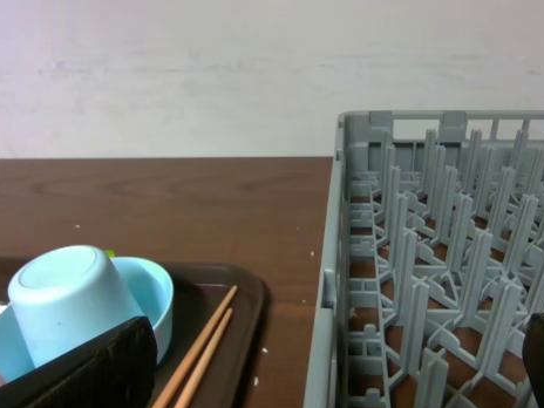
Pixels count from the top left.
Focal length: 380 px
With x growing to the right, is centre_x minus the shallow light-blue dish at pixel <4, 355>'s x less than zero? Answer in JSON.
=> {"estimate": "no"}
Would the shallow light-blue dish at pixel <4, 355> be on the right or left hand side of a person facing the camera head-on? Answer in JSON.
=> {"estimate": "right"}
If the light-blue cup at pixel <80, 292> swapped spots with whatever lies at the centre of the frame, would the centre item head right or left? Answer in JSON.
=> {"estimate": "left"}
